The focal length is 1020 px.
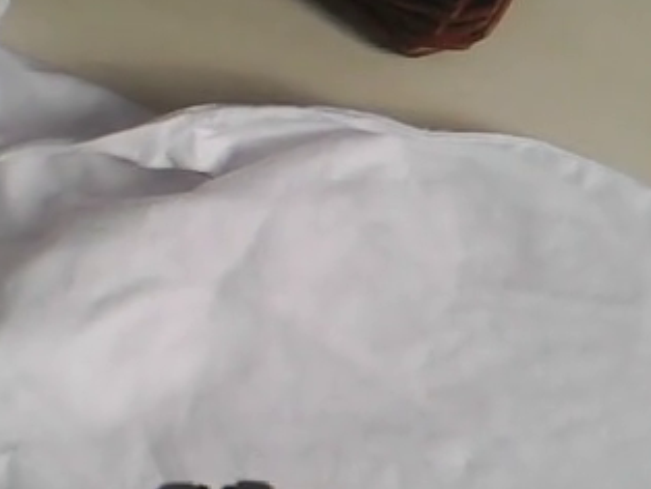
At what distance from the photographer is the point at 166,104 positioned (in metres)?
0.400

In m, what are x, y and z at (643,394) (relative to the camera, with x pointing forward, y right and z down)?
(0.385, 0.114, 0.055)

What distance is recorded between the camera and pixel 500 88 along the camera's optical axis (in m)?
0.414

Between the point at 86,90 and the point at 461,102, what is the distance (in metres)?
0.147

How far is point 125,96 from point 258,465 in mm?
152

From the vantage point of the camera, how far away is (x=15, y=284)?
37.3 centimetres

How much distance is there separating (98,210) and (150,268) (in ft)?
0.101

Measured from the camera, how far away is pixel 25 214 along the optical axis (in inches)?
15.04

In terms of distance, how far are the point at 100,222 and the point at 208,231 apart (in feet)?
0.135

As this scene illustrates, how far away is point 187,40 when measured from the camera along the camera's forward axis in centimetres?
40.7

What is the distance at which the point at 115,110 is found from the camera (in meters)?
0.396

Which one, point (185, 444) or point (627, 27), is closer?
point (185, 444)

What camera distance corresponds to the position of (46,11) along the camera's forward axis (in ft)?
1.327

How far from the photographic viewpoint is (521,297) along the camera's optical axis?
391mm

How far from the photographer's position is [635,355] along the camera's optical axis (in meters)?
0.389

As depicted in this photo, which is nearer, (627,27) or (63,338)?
(63,338)

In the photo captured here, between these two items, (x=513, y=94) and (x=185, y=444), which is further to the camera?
(x=513, y=94)

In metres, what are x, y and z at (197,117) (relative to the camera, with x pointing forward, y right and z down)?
(0.396, -0.050, -0.050)

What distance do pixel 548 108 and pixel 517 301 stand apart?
0.079 metres

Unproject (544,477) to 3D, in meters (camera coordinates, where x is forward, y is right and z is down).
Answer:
(0.374, 0.077, 0.083)

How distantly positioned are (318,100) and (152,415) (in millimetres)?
139
